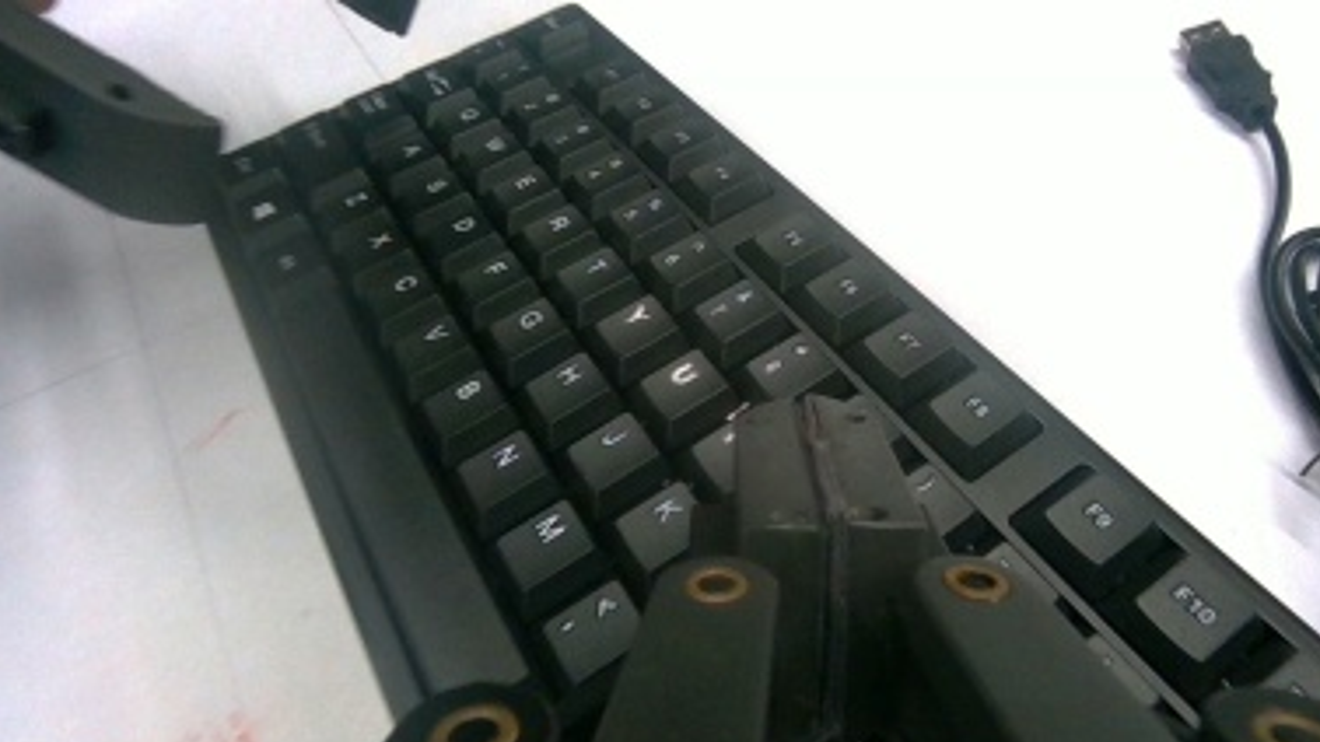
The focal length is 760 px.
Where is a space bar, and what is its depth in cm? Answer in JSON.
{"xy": [460, 645], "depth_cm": 12.6}
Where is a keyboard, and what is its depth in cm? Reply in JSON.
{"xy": [537, 274], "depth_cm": 17.5}
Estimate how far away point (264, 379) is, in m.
0.17
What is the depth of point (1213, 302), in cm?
18.0
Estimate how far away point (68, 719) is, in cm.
14.1
